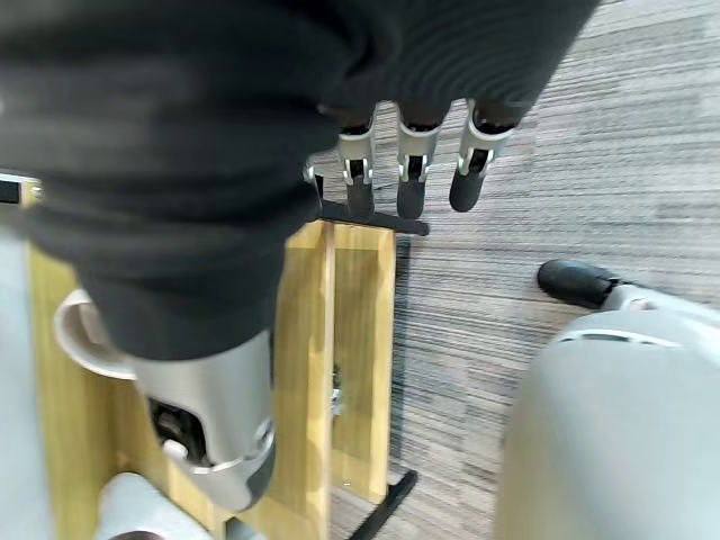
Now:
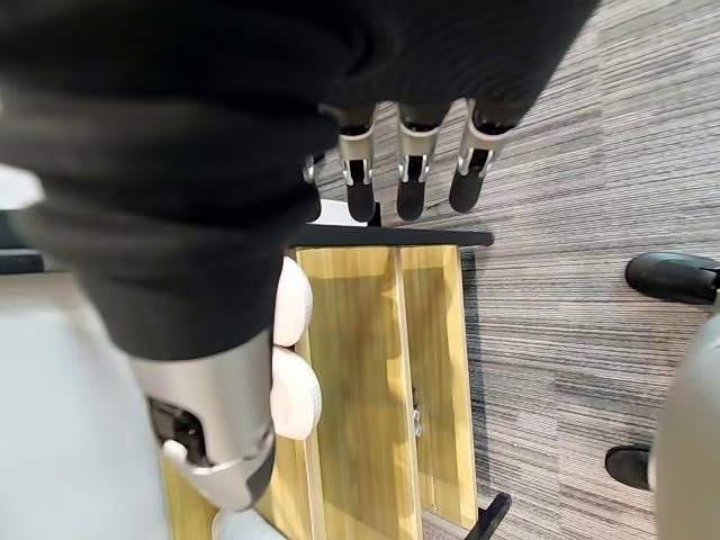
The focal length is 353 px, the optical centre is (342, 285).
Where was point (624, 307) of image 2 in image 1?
[533, 306]
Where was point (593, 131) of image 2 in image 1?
[527, 140]
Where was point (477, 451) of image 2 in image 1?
[392, 431]
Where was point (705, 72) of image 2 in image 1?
[627, 102]
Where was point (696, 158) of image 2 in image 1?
[609, 179]
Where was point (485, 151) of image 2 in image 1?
on the gripper
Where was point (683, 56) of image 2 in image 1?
[612, 84]
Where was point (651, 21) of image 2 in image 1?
[591, 45]
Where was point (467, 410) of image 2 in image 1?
[387, 391]
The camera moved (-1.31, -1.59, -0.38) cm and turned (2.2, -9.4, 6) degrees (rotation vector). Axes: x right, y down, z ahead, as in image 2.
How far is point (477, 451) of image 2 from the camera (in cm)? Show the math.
Same point in image 1: (392, 431)
Lens distortion: small
Without the rotation = (392, 431) rotated by (-2.2, 9.4, -6) degrees = (471, 444)
Disparity in y = 444 - 451 = -7 px, too small to triangulate
Depth by eye ~ 71.6 cm
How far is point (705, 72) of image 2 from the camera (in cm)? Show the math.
Same point in image 1: (627, 102)
Lens distortion: too large to triangulate
Depth by eye ~ 44.7 cm
